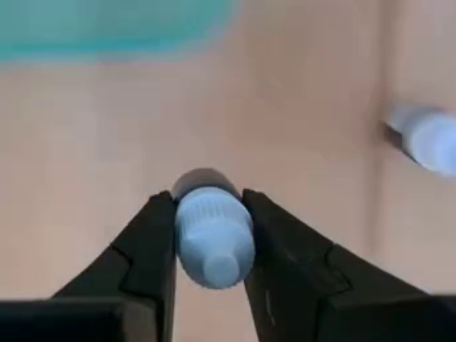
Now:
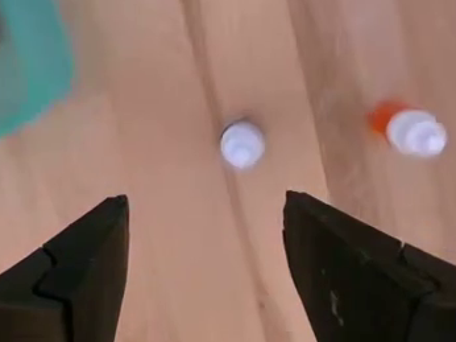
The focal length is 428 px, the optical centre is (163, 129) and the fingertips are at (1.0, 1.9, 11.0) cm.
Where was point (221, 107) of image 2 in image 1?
[392, 87]
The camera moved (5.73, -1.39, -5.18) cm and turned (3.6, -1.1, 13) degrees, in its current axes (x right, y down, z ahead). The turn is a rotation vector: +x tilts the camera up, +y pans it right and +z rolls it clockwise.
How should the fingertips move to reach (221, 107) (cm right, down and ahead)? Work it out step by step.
Match in image 1: (392, 87)
Lens distortion: small
With the camera's turn undone = (392, 87) rotated by (-3.6, 1.1, -13) degrees = (388, 62)
Shift in x = 388 - 221 = 167 px
Pixels from centre = 388 - 163 = 225 px
Depth = (focal length * move right - pixels from centre * move ahead) / shift = (428 * 5.73 - 225 * (-5.18)) / 167 = (2452.44 - (-1165.5)) / 167 = 3617.94 / 167 = 21.7 cm
Right of the camera = (x - centre x) * depth / focal length = (221 - 163) * 21.7 / 428 = 2.9 cm
Down from the camera = (y - centre y) * depth / focal length = (107 - 129) * 21.7 / 428 = -1.1 cm
From the fingertips = (right, down, depth) - fingertips = (2.9, -1.1, 21.7) - (1.0, 1.9, 11.0) = (1.9, -3.0, 10.7) cm
Between the fingers? no
